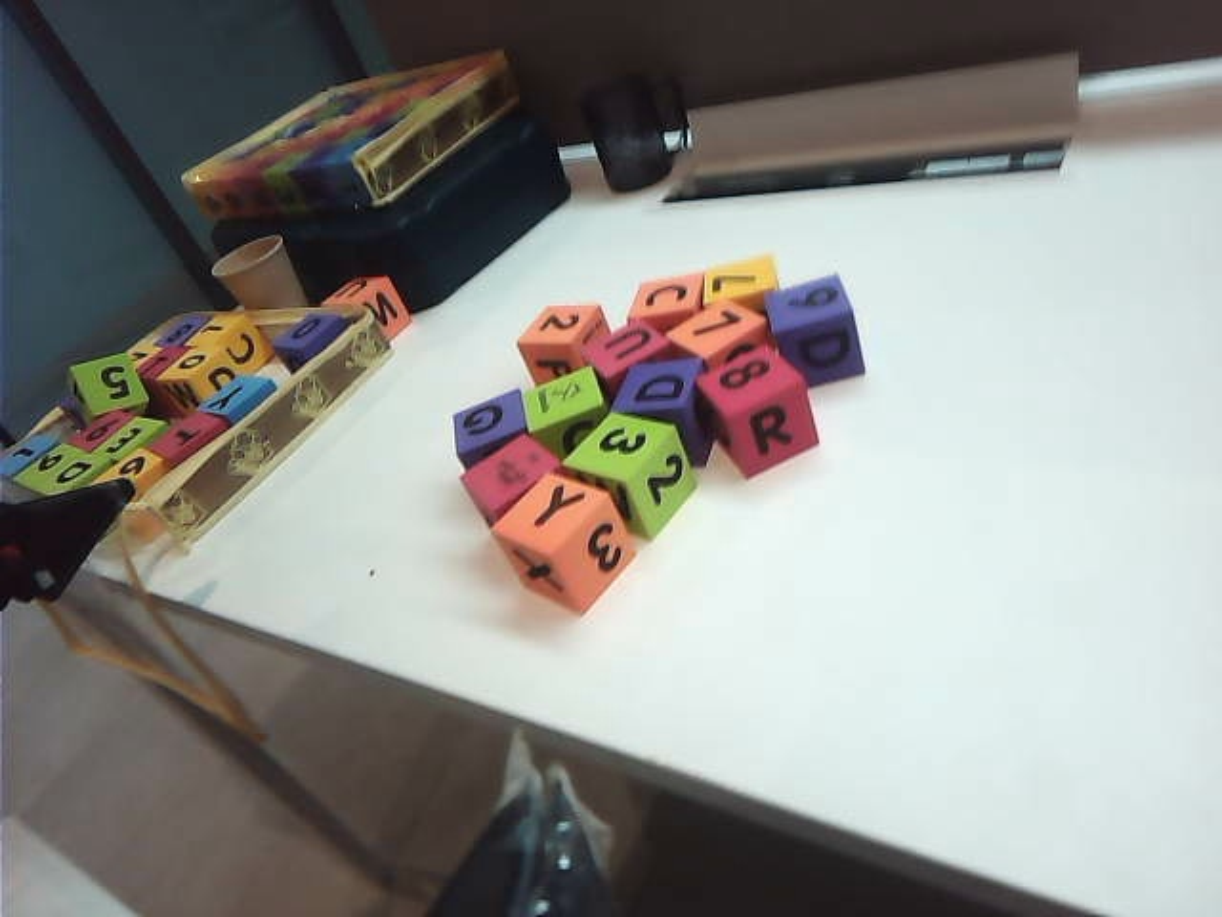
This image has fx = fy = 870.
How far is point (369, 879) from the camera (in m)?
1.231
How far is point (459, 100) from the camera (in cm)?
94.6
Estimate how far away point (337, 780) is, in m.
1.389
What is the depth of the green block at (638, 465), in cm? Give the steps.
Actual size: about 6.7 cm
Edges: (598, 427), (680, 504)
Apparent size = sqrt((680 - 598)^2 + (504 - 427)^2) = 112 px
Depth = focal length * actual size / apparent size = 870 * 6.7 / 112 = 52.0 cm
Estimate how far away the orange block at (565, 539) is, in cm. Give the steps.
Actual size: about 7.0 cm
Edges: (523, 496), (610, 584)
Apparent size = sqrt((610 - 523)^2 + (584 - 496)^2) = 124 px
Depth = focal length * actual size / apparent size = 870 * 7.0 / 124 = 49.1 cm
